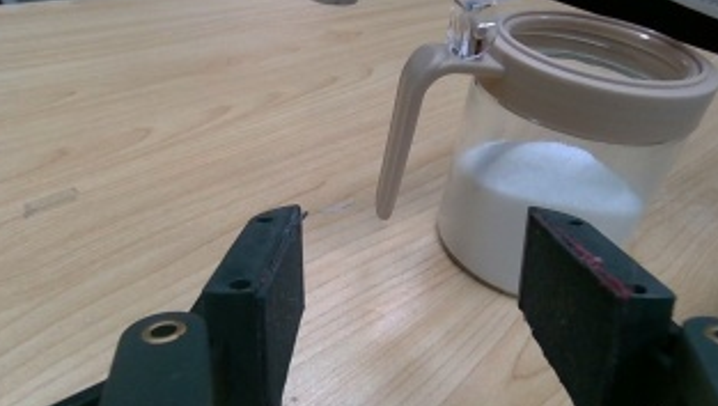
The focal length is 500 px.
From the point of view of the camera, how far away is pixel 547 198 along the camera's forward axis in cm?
17.4

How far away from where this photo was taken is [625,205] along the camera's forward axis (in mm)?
174

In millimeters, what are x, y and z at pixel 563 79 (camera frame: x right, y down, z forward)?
(61, -37, 148)

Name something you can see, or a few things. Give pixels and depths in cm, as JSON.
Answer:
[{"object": "jar", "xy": [553, 173], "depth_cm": 16.8}]

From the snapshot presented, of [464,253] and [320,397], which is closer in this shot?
[320,397]

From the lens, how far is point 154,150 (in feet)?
0.85

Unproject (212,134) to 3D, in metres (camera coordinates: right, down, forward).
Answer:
(-0.081, -0.038, 0.277)

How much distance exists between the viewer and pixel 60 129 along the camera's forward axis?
265 mm

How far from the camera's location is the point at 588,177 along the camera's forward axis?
0.17m

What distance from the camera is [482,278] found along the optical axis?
7.97 inches

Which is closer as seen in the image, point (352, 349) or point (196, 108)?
point (352, 349)

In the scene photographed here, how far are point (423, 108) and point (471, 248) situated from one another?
0.15 metres

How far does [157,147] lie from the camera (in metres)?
0.26

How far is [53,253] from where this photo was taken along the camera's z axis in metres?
0.20

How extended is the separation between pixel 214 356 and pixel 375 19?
1.439 ft

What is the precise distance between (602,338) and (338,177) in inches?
7.55

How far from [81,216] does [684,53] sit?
24.5 cm

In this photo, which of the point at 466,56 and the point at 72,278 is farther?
the point at 72,278
